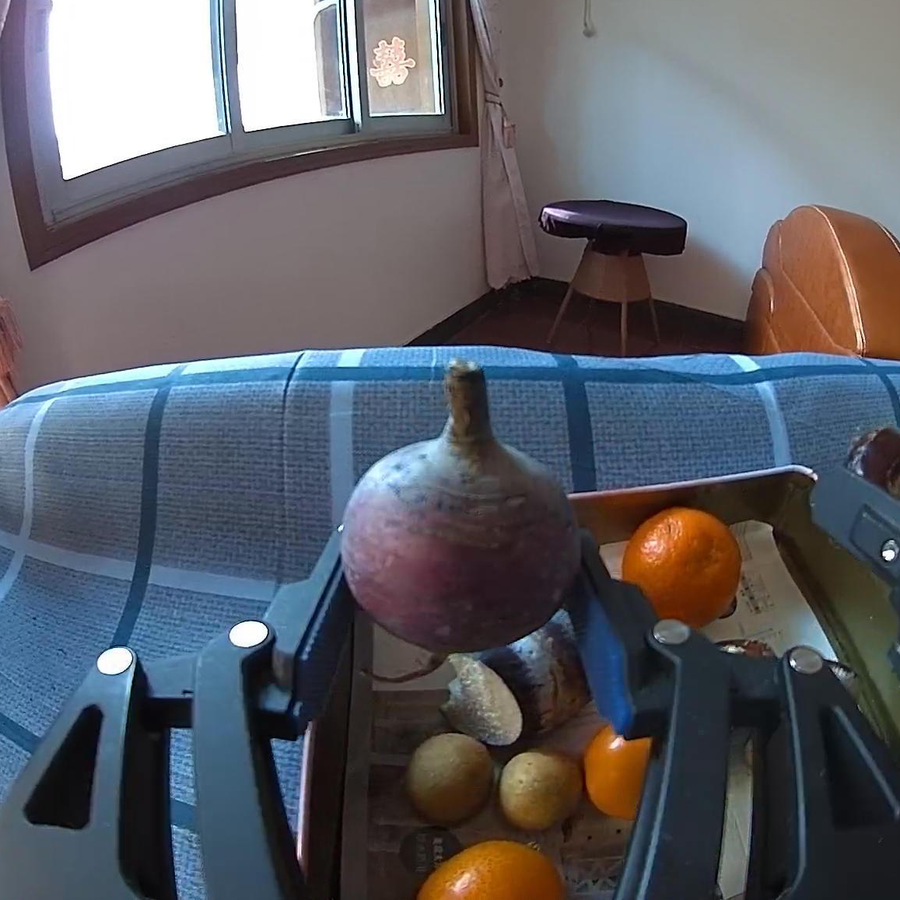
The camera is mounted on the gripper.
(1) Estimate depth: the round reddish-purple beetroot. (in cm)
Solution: ~8.3 cm
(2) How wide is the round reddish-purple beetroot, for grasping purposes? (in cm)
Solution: ~4.6 cm
